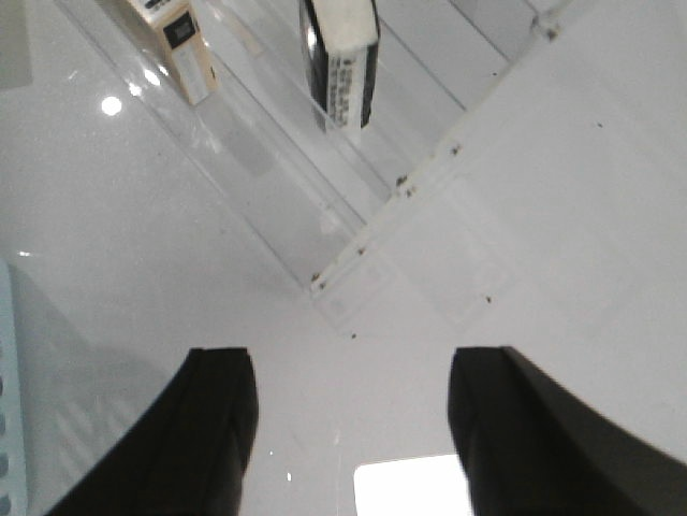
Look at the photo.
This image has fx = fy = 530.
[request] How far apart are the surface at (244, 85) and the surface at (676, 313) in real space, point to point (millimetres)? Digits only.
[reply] 317
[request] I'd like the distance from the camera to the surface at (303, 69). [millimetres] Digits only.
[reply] 359
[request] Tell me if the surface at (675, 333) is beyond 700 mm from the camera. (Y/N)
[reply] N.
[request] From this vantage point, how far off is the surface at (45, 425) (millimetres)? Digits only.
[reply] 307
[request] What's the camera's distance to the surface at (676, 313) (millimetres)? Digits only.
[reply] 342
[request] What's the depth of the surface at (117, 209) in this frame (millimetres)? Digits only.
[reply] 333
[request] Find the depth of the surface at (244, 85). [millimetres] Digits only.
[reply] 353
